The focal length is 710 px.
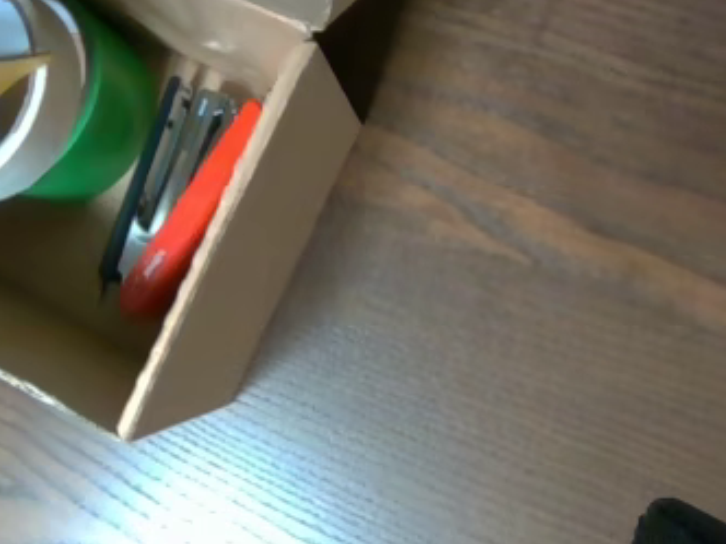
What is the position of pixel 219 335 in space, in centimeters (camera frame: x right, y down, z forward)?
(-5.0, 2.2, 24.3)

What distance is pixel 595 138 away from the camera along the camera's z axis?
0.290 m

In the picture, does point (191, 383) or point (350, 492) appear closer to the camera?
point (191, 383)

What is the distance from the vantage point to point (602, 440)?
28.3 centimetres

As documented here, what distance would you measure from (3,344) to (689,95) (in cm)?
27.2

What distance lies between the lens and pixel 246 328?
27.4cm

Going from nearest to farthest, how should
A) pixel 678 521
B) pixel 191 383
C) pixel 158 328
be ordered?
pixel 678 521
pixel 191 383
pixel 158 328

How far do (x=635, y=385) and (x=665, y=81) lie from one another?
118mm

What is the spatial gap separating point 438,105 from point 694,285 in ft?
0.396

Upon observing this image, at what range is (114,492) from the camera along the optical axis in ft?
1.014

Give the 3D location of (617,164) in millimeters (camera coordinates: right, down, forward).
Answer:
(98, -41, 289)

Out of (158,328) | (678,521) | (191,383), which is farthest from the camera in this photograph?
(158,328)

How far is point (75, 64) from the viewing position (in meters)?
0.259

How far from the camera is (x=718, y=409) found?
278 millimetres

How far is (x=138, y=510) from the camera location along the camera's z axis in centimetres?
30.7

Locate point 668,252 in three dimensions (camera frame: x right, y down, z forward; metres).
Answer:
(0.115, -0.007, 0.284)

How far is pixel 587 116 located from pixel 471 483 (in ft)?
0.502

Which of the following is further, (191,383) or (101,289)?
(101,289)

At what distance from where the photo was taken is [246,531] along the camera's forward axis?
0.300 metres

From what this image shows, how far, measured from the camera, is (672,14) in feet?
0.949

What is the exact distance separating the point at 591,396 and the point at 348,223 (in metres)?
0.118

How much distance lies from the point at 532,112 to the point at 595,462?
14.0 centimetres

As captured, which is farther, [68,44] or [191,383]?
[68,44]
